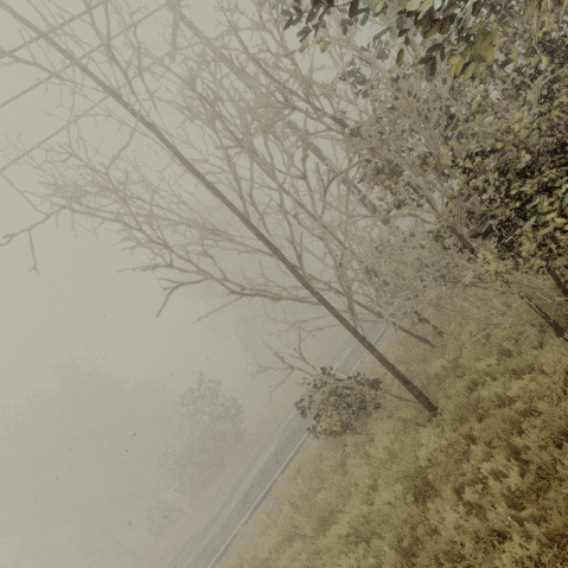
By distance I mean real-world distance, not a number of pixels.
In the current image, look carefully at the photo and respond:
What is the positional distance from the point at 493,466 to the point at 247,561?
724 cm

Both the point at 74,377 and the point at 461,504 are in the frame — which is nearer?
the point at 461,504

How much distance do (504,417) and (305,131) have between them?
516 centimetres

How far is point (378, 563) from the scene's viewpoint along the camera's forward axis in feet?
17.5

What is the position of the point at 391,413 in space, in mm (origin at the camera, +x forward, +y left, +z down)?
(9328, -2798, 3372)

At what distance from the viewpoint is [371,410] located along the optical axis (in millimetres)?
9538

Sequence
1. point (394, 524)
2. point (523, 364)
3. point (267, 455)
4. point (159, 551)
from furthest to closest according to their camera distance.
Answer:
point (159, 551)
point (267, 455)
point (523, 364)
point (394, 524)

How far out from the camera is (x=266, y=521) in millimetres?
10254

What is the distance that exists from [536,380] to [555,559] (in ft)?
8.91

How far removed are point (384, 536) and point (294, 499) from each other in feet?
14.3

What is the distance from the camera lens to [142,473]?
34.3 meters

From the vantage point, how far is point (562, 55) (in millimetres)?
4818

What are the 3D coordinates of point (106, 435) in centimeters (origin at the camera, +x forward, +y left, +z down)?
(2873, 1337, 1164)

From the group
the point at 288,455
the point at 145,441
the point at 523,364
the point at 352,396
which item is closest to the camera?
the point at 523,364

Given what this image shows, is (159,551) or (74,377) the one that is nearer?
(159,551)

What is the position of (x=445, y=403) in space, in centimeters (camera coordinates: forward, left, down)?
(680, -307, 230)

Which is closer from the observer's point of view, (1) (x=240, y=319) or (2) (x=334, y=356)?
(2) (x=334, y=356)

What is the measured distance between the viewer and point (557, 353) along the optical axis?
17.7 feet

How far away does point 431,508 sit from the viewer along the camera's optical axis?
508 centimetres

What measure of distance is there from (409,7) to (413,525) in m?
6.23

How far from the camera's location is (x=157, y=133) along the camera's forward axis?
744cm

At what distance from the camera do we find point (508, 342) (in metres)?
7.08
